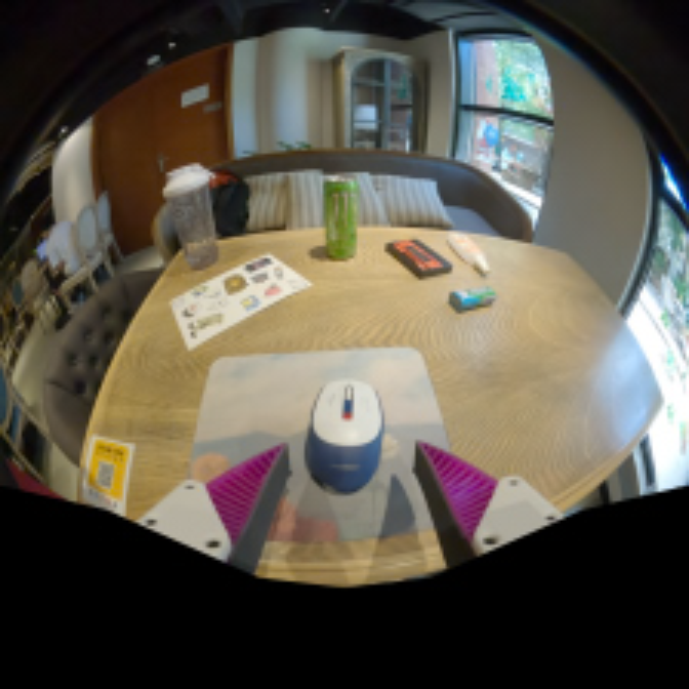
<question>Distance from the spot at (x=186, y=456) to the pale mat @ (x=262, y=401)? Answer in m. Answer in JSON.</question>
<answer>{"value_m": 0.106}</answer>
<question>What's the distance from my viewpoint to the grey sofa @ (x=432, y=170)? Answer in m. Answer in JSON.</question>
<answer>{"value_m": 1.197}</answer>
<question>What's the z-distance of the open leaflet @ (x=238, y=296) from the camera? Answer in m. Answer in JSON.</question>
<answer>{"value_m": 0.399}</answer>
